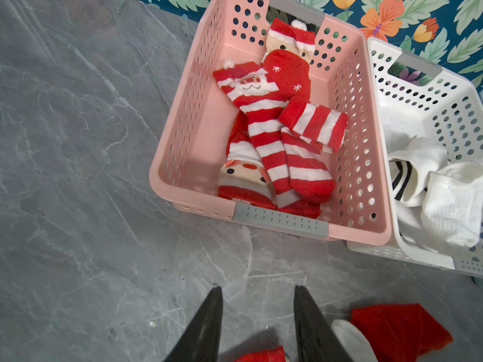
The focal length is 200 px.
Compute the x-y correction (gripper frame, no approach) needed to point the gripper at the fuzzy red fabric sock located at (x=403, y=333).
right: 155 millimetres, down: 151 millimetres

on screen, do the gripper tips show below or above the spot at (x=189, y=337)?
above

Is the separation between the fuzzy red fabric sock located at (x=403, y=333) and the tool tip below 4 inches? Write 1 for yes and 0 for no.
0

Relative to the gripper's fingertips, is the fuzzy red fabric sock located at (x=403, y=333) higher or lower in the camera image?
lower

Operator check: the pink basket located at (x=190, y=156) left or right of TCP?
left

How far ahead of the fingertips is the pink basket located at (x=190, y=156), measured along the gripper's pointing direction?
165 millimetres

